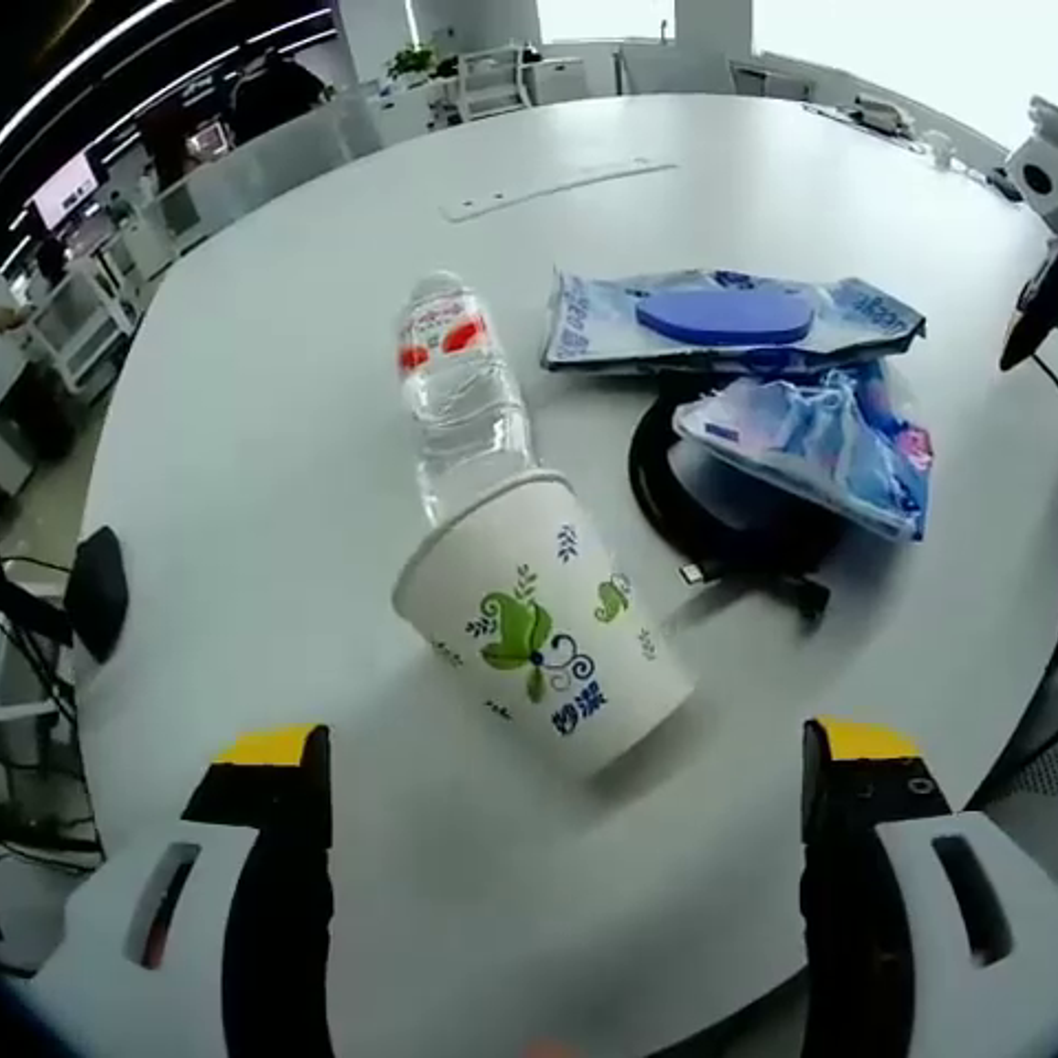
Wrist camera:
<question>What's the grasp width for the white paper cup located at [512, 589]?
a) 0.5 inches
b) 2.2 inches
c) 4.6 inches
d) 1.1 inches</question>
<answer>b</answer>
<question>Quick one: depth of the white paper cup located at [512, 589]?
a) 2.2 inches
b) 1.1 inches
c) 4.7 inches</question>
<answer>c</answer>
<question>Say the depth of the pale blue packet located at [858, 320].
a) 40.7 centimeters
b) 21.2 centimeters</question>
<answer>b</answer>
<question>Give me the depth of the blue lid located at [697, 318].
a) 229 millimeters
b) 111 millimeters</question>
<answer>a</answer>
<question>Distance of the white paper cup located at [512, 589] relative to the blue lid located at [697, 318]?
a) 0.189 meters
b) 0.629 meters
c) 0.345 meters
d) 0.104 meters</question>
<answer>a</answer>
